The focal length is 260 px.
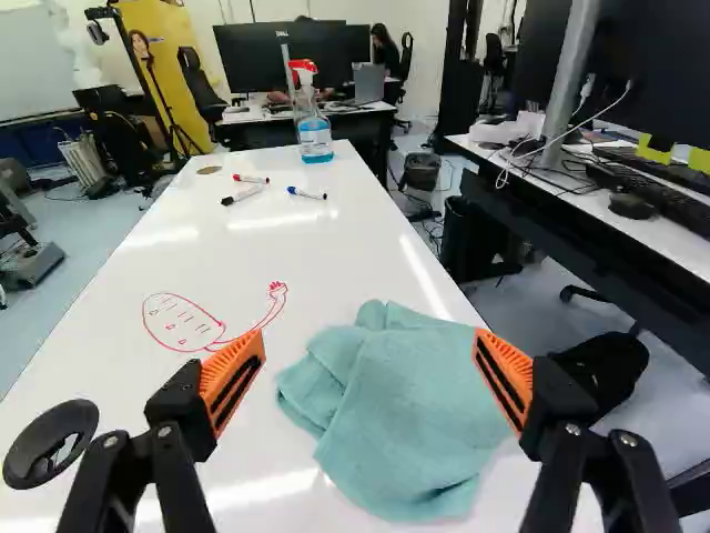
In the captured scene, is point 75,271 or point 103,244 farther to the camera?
point 103,244

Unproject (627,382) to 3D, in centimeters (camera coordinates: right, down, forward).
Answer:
(90.6, 36.7, 90.3)

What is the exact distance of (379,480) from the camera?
212 millimetres

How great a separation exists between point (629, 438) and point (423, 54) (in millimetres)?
6187

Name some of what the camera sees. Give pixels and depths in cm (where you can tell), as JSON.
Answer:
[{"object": "red drawing", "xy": [184, 322], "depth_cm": 36.5}, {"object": "tabletop", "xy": [365, 240], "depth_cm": 51.4}, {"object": "black marker", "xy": [242, 195], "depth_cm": 67.5}, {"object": "crumpled towel", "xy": [404, 416], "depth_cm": 22.9}, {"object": "round grommet", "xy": [51, 444]}, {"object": "spray bottle", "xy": [315, 137], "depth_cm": 82.6}]

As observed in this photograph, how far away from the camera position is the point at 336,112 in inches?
73.19

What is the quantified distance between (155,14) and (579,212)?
4.38m

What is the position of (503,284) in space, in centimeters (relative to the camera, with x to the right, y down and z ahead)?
(79.2, 4.5, 154.4)

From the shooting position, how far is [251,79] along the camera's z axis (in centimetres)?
168.1

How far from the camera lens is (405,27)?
442.7cm

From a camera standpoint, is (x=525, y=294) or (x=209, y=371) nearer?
(x=209, y=371)

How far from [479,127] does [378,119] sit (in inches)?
48.34

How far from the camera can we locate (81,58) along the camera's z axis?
209.6 centimetres

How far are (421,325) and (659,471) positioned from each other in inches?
9.14

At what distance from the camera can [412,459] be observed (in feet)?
0.70

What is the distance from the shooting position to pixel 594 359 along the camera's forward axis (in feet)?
2.90

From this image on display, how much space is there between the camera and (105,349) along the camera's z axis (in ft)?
1.07

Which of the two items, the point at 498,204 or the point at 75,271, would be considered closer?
the point at 498,204
